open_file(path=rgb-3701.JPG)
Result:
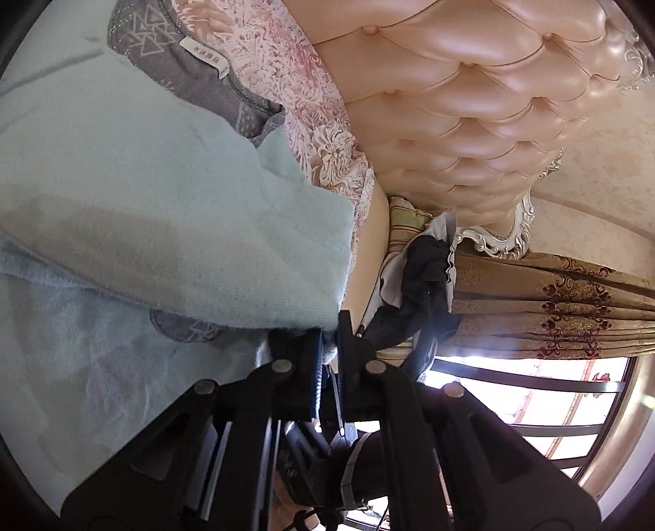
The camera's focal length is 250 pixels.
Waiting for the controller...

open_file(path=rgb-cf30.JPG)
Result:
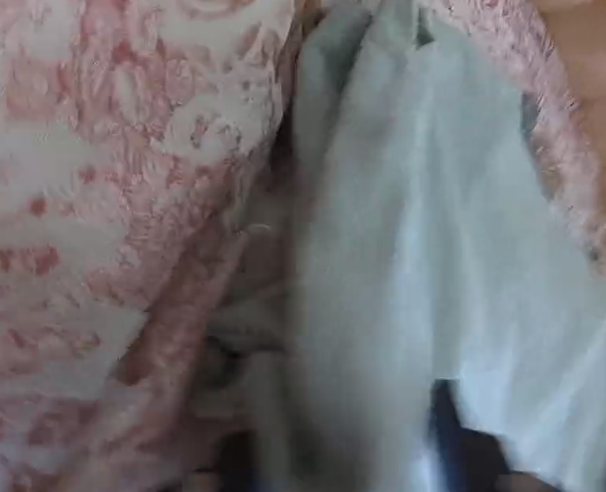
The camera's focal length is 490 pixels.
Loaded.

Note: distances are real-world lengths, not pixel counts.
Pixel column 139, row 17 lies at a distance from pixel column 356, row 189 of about 2.6 inches.
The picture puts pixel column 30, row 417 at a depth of 3.1 inches.
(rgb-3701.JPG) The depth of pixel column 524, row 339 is 33.6 inches.
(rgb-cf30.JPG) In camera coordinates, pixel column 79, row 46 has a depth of 3.2 inches.
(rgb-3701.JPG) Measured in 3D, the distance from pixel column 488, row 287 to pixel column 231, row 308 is 46.2 inches.
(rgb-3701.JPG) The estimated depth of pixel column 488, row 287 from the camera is 38.9 inches.
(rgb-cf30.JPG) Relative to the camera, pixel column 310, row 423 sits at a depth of 4.1 inches.
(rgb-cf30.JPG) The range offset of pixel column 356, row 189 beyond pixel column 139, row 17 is 1.1 inches.
